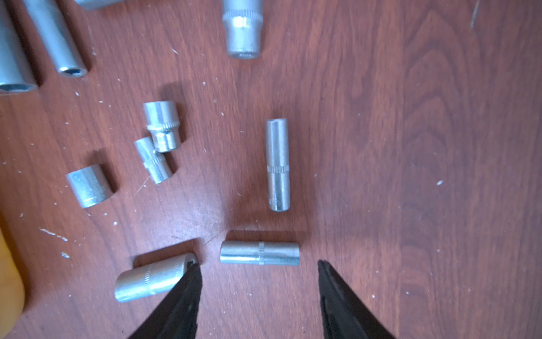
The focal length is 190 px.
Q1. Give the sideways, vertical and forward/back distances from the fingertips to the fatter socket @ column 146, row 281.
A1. left 0.069m, then down 0.017m, then forward 0.008m

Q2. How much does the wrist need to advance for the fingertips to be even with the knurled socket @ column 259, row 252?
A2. 0.014m

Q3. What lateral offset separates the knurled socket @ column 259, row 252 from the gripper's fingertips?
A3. left 0.003m

